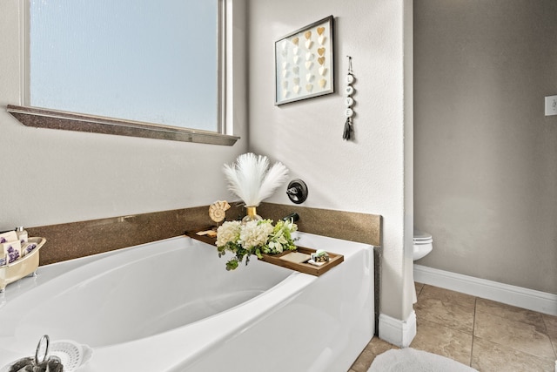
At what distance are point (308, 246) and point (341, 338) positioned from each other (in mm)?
523

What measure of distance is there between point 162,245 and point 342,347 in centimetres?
103

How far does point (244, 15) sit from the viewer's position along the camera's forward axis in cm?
203

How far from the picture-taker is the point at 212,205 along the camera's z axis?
161 cm

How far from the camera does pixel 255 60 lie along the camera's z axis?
6.60 feet

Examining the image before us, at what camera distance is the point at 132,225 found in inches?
54.8

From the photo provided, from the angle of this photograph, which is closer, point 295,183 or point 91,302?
point 91,302

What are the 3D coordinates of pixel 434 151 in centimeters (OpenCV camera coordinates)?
(131, -29, 216)

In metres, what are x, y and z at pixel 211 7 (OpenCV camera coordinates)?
(-0.49, -1.32, 1.90)

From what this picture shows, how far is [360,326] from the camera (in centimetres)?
127

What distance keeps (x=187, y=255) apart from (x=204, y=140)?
751mm

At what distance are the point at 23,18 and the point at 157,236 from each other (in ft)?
3.80

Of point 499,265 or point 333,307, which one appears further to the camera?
point 499,265

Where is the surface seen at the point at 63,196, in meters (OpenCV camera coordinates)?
(-0.99, 0.05, 1.18)

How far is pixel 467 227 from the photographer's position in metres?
2.01

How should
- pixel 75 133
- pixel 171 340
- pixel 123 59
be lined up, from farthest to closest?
pixel 123 59 > pixel 75 133 > pixel 171 340

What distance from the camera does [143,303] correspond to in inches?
48.1

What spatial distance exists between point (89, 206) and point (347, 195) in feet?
4.46

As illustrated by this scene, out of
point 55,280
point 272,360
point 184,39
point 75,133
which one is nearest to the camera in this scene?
point 272,360

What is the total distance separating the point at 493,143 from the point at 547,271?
0.92m

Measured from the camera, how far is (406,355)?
1273 mm

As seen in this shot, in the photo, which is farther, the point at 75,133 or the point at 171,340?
the point at 75,133

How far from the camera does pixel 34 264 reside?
1.00m
